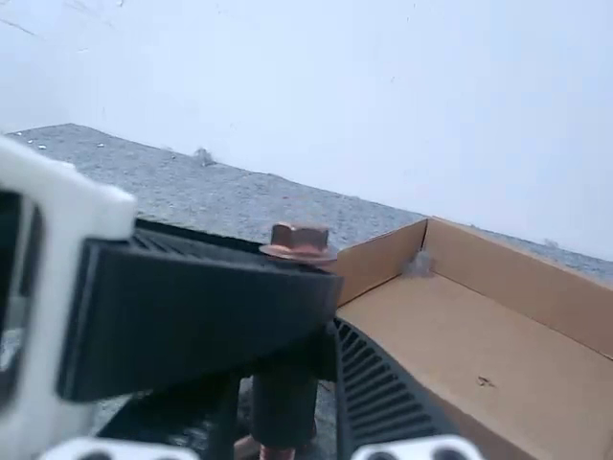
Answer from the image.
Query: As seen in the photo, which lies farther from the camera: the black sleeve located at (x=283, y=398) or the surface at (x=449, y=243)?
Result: It would be the surface at (x=449, y=243).
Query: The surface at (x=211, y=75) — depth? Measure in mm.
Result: The camera is 523 millimetres from the surface at (x=211, y=75).
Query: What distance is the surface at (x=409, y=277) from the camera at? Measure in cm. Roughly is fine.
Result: It's about 31 centimetres away.
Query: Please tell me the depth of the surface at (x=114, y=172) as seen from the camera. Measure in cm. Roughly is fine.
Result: Somewhere near 51 centimetres.
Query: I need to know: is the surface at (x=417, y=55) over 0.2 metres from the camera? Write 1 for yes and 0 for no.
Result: 1
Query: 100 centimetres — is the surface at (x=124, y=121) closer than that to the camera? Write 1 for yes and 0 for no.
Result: 1
